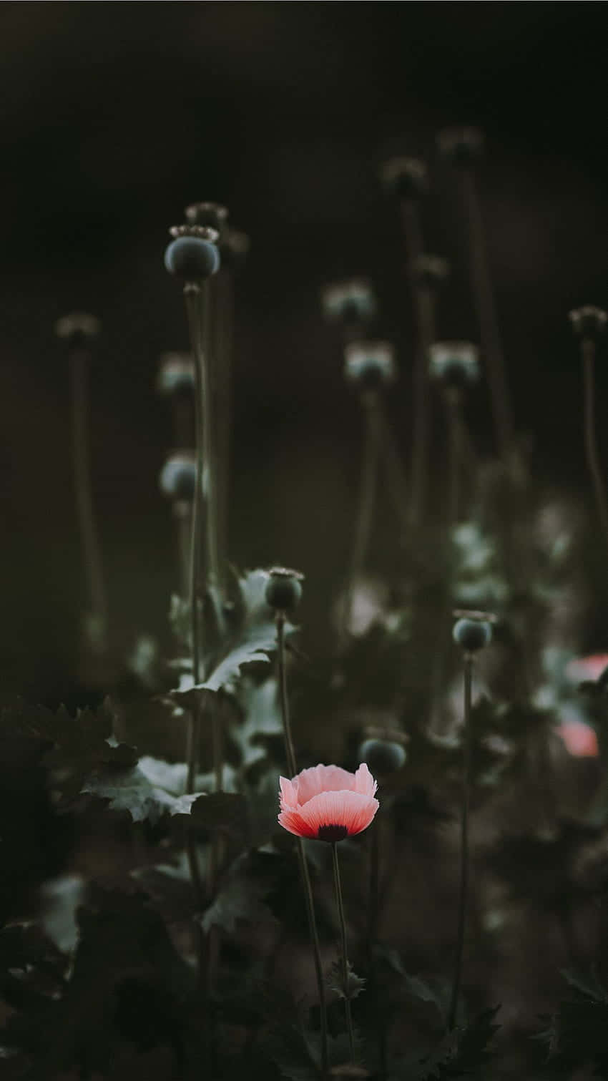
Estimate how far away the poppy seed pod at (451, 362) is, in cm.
231.0
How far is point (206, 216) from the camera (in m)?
2.079
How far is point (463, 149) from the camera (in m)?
2.342
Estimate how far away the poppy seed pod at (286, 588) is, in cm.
195.8
